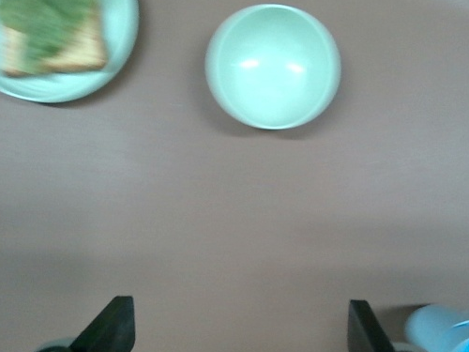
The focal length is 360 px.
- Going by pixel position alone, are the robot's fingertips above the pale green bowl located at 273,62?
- No.
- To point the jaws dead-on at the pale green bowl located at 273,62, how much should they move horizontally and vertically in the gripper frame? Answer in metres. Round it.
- Right by 0.02 metres; up by 0.18 metres.
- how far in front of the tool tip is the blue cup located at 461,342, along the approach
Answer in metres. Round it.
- ~0.18 metres.
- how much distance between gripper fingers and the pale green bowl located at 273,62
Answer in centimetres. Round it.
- ~34 centimetres.
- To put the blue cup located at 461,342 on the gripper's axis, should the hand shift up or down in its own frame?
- Down.
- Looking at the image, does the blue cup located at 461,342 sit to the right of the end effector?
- Yes.
